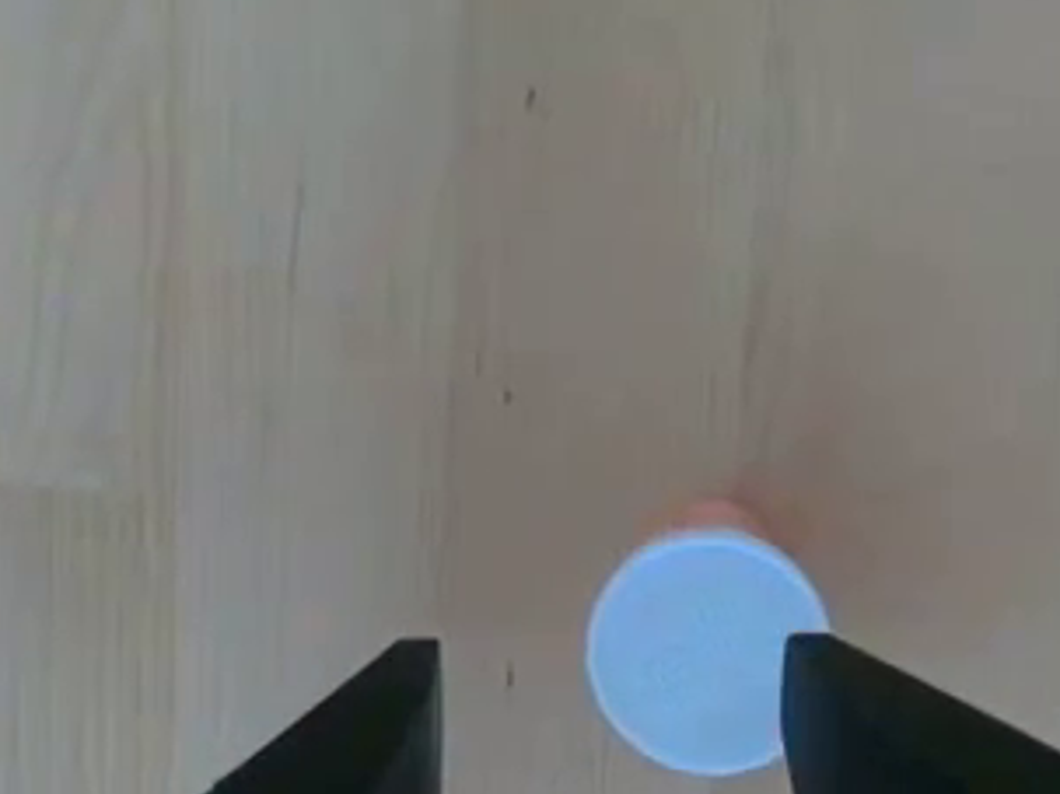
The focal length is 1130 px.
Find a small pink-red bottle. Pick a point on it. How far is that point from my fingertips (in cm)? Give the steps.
Where the fingertips would meet: at (621, 695), depth ≈ 10.9 cm
Small pink-red bottle: at (704, 648), depth ≈ 12.2 cm
Forward = object depth - fingertip depth = 12.2 - 10.9 = 1.3 cm
Right of the fingertips ≈ 1.0 cm
Down from the fingertips ≈ -0.3 cm
Distance = √(forward² + right² + down²) = √(1.3² + 1.0² + (-0.3)²) = 1.7 cm
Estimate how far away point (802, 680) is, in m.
0.103
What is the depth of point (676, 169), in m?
0.175
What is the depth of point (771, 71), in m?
0.171
